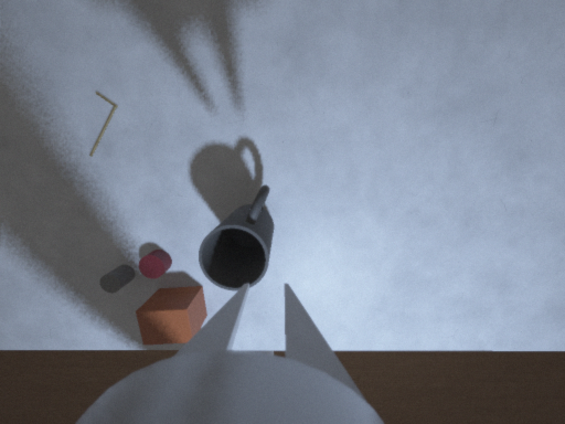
Prompt: Does the extended centerline of the gripper come within 0.03 m of the mug?
(A) No (B) Yes
Response: (A)

Prompt: lateral delta fingertips to the cylinder at (117, 278)
(A) right by 0.214 m (B) left by 0.214 m
Response: (B)

Prompt: How far does the hand need to go straight ahead to be even with the cylinder at (117, 278)?
(A) 0.287 m (B) 0.147 m (C) 0.075 m
Response: (B)

Prompt: Closer to the jaws, point (524, 232) or is it the block?
(A) the block (B) point (524, 232)
Response: (A)

